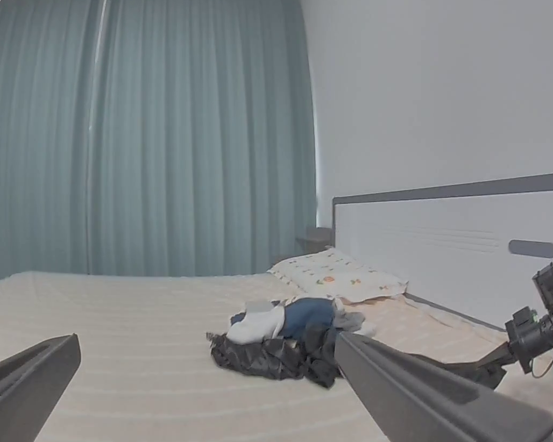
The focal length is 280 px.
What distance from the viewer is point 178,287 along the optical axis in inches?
52.43

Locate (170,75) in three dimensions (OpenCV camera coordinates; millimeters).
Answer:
(-742, -1089, 1795)

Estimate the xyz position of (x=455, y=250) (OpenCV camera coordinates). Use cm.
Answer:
(62.5, 10.5, 92.6)

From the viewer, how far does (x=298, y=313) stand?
31.65 inches

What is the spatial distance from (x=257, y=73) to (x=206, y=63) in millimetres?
403

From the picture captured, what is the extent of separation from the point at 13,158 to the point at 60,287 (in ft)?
4.188

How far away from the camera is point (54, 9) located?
4.808 feet

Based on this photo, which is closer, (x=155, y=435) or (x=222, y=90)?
(x=155, y=435)

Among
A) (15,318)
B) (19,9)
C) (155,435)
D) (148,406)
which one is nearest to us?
(155,435)

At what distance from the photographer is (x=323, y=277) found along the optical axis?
4.010ft

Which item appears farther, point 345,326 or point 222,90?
point 222,90

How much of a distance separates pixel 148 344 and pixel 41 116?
1970 mm

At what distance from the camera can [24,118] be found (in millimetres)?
1474

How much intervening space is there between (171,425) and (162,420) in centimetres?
2.1

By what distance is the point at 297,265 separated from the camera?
1.535 metres

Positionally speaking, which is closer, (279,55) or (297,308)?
(297,308)

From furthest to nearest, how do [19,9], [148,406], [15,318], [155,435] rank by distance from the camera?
[19,9], [15,318], [148,406], [155,435]

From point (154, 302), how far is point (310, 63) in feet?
6.684

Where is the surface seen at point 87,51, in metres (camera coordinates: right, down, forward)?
(-1.395, -1.328, 1.594)

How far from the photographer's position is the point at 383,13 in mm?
1145

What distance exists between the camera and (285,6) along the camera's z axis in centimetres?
201.5

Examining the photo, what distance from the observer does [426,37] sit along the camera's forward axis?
0.944m

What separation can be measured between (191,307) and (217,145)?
4.053 feet
